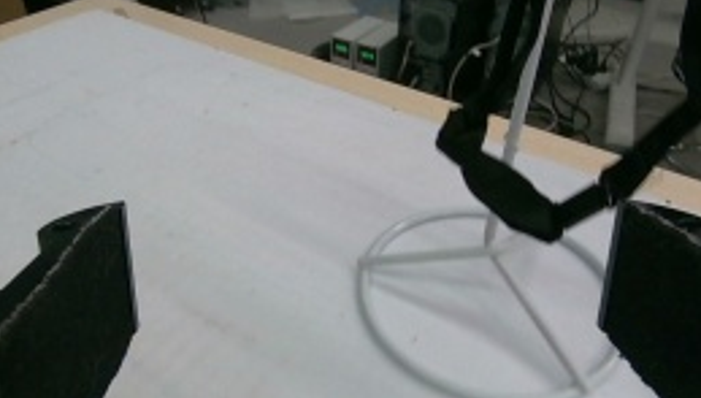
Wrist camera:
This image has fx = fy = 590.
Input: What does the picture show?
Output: A white tabletop with a wooden edge holds a round wire stand with an upright pole, with black straps hanging in front of it and dark gripper fingers at both sides.
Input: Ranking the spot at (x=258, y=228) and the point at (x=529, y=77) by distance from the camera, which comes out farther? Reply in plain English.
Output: Of the spot at (x=258, y=228) and the point at (x=529, y=77), the camera is farther from the spot at (x=258, y=228).
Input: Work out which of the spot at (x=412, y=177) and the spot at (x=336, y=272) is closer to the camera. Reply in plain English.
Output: Between the spot at (x=412, y=177) and the spot at (x=336, y=272), the one that comes first in depth is the spot at (x=336, y=272).
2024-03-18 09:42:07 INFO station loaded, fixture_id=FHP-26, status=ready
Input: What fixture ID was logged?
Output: The logged fixture ID is FHP-26.
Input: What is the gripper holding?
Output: Nothing visible between its fingers.
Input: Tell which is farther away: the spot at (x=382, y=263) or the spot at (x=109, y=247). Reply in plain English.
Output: Between the spot at (x=382, y=263) and the spot at (x=109, y=247), the one lying at greater depth is the spot at (x=382, y=263).
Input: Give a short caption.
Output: Wire stand and black straps on a white table
